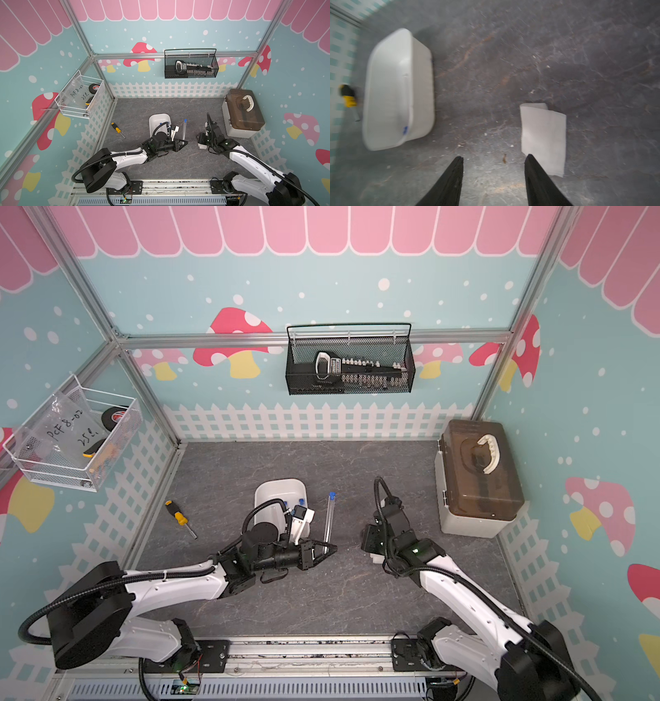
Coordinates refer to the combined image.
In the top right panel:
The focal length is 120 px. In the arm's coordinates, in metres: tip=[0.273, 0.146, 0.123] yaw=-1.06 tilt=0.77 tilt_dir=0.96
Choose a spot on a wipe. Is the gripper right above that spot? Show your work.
Wipe: at (543, 137)
Going straight down, the gripper lands at: (518, 145)
Gap right in the image ≈ 0.041 m
Gap up in the image ≈ 0.014 m
Image right, in the arm's axes = (cos(yaw), sin(yaw)) = (cos(-1.06), sin(-1.06)) = (0.489, -0.872)
Image up, in the arm's axes = (-sin(yaw), cos(yaw)) = (0.872, 0.489)
Move = gap right × image right + gap up × image up = 0.041 × (0.489, -0.872) + 0.014 × (0.872, 0.489) = (0.032, -0.029) m
Goal = tip + move = (0.273, 0.146) + (0.032, -0.029) = (0.305, 0.117) m
Length of the move = √(0.032² + (-0.029)²) = 0.043 m
Lined up (within 0.02 m)? 0.043 ≥ 0.02, so no
